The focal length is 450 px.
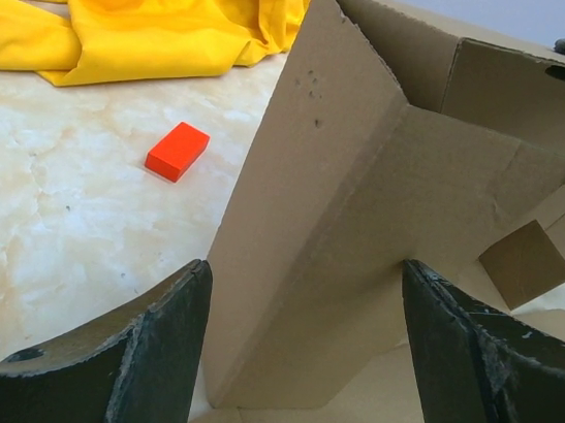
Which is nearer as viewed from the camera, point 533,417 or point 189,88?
point 533,417

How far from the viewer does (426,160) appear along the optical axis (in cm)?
11.3

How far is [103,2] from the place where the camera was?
0.397 meters

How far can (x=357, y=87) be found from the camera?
0.116 metres

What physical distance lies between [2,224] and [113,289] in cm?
6.7

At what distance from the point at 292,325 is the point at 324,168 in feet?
0.213

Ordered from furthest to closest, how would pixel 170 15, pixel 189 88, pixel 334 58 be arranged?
pixel 170 15, pixel 189 88, pixel 334 58

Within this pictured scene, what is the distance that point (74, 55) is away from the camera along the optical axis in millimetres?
336

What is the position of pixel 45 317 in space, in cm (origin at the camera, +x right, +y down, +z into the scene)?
(-11.3, 5.1, 21.7)

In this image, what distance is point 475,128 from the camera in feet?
0.353

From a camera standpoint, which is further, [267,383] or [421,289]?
[267,383]

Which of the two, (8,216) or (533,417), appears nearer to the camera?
(533,417)

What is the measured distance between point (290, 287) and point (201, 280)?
0.096 ft

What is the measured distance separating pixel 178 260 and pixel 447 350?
7.85 inches

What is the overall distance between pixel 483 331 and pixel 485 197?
56 millimetres

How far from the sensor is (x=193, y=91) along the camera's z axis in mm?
396

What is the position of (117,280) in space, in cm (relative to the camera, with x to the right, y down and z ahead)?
(-8.9, 3.7, 24.4)

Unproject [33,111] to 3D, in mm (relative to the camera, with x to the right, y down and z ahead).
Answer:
(-166, -67, 305)

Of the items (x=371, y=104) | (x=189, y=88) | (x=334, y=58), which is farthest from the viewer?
(x=189, y=88)

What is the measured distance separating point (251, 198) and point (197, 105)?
22.6cm

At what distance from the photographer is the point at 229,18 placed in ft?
1.591

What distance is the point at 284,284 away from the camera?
0.146m

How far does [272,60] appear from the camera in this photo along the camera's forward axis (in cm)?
50.1
